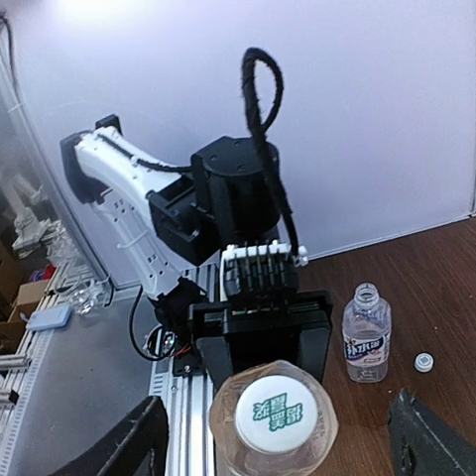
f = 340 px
What's the z-distance of the white cap at 276,409 from the camera? I need it in millimeters. approx. 114 mm
How far across, left or right, is the bottle at 366,326 from the jaws? I need it in millimeters. 116 mm right
If we only count the gripper's forward direction, how far is the bottle at 366,326 from the fingertips? I need it in millimeters. approx. 267 mm
